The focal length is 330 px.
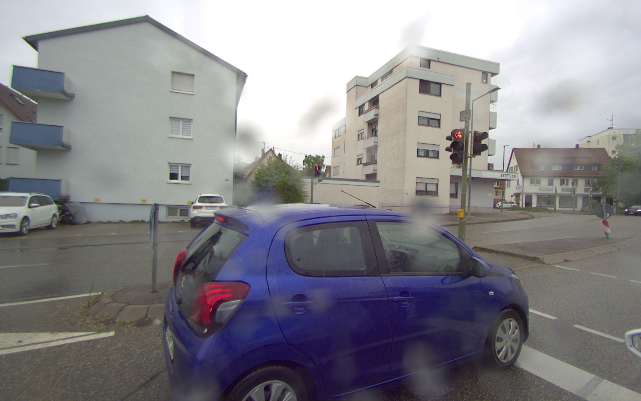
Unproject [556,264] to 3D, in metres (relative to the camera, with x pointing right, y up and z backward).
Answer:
(5.50, -1.38, -7.74)

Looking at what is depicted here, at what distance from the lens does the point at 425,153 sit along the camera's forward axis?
29974 mm

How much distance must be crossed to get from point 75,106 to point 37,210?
7.89 m

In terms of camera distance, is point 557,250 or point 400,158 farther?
point 400,158

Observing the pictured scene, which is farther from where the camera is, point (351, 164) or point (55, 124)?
point (351, 164)

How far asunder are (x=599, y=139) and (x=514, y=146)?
16598mm

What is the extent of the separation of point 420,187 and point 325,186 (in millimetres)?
13465

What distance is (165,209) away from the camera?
1966 centimetres

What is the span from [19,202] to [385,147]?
88.9 feet

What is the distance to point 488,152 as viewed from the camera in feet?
116

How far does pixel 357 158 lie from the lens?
127 feet

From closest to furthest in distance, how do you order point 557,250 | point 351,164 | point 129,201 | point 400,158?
point 557,250 < point 129,201 < point 400,158 < point 351,164

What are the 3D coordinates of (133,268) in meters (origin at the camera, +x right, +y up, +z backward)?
(-10.90, -3.60, -18.88)

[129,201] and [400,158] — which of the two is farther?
[400,158]

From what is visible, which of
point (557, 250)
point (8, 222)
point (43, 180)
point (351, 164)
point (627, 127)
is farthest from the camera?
point (627, 127)

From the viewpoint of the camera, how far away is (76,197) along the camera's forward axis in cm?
1801

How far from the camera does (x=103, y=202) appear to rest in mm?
18531

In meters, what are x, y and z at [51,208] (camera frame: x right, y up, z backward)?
(-11.53, -0.22, -13.96)

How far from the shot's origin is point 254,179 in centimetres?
1812

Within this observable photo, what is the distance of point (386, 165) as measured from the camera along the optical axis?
31.8 meters

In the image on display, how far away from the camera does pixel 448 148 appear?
792cm

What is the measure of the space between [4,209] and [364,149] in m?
30.2

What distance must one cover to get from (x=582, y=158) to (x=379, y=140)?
5746 cm
